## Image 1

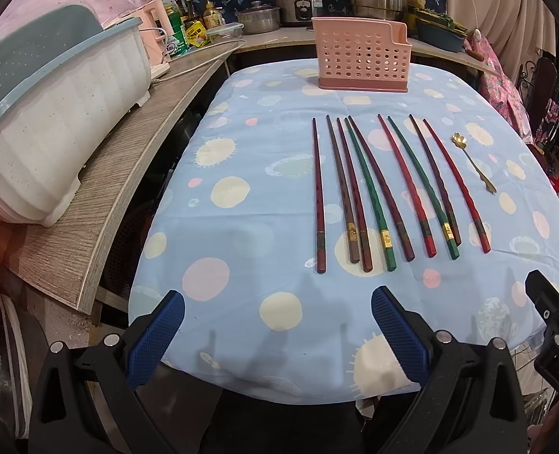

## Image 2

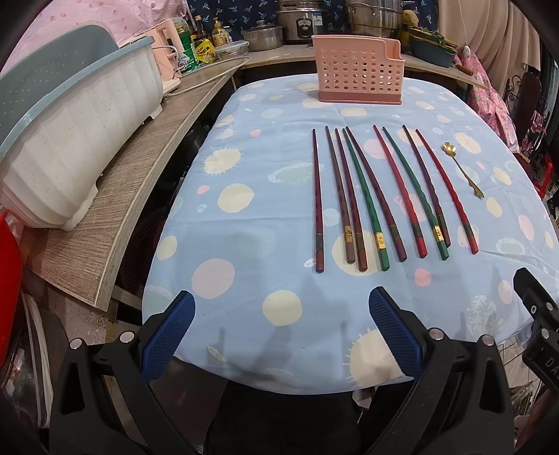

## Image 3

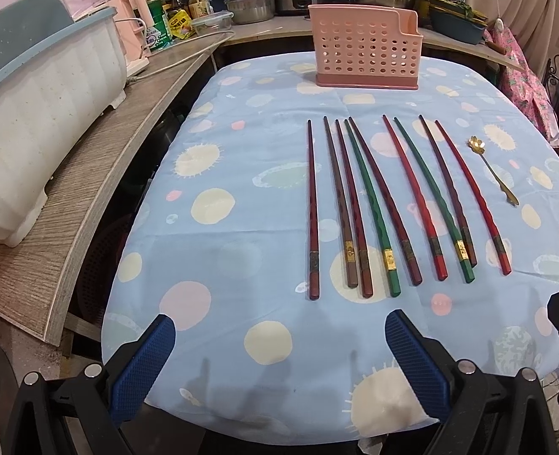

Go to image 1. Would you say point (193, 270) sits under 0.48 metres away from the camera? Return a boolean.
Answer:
true
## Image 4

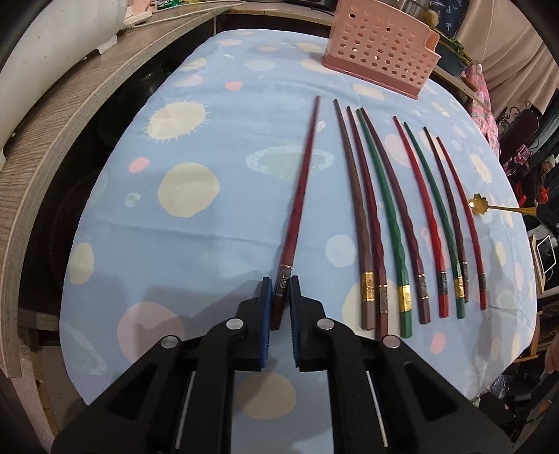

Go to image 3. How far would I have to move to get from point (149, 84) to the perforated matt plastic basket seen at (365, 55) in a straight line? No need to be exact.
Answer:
Around 0.38 metres.
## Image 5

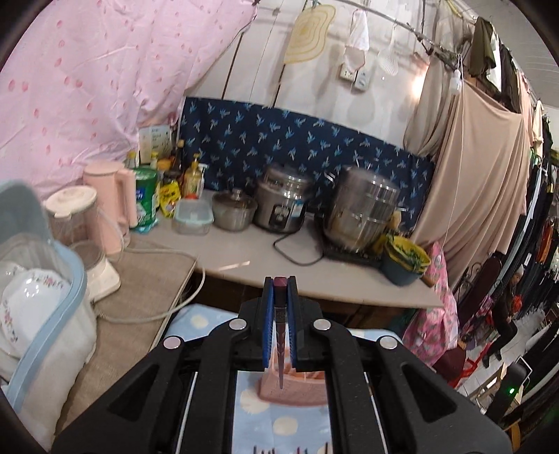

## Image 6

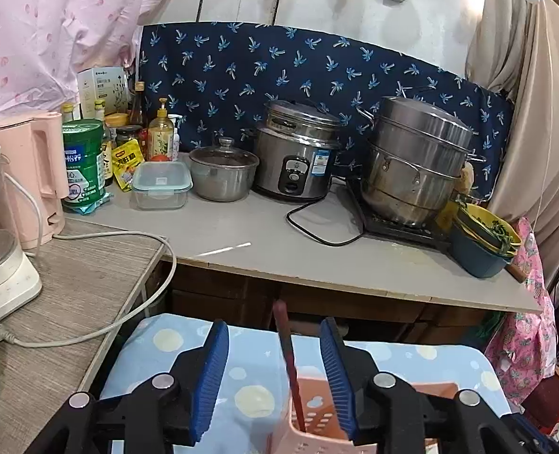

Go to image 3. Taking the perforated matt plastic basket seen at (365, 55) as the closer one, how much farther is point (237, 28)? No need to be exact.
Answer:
My estimate is 0.38 metres.
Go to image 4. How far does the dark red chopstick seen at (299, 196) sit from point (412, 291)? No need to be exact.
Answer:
Roughly 0.12 metres.
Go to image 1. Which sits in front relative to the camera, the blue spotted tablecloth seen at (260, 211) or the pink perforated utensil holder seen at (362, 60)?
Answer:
The blue spotted tablecloth is closer to the camera.
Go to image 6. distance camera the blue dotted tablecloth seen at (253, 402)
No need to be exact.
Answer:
Estimated at 0.34 metres.
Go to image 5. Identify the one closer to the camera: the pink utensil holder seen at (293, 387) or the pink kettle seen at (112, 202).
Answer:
The pink utensil holder, I think.
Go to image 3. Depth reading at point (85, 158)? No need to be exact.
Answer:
Roughly 0.26 metres from the viewpoint.
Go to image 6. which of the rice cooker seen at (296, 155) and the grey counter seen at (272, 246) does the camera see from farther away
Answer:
the rice cooker
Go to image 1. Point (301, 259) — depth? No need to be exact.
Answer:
Its depth is about 0.21 metres.
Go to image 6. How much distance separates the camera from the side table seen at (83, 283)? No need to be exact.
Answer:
Close to 0.38 metres.
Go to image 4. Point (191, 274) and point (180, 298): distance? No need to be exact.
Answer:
approx 0.02 metres
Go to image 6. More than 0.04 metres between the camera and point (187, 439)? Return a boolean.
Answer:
true
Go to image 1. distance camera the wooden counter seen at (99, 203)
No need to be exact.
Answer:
The wooden counter seen at (99, 203) sits about 0.20 metres away.
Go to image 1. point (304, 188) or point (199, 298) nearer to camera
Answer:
Point (199, 298) is nearer.
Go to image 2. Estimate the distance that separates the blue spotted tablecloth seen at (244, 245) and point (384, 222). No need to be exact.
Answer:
It's about 0.15 metres.
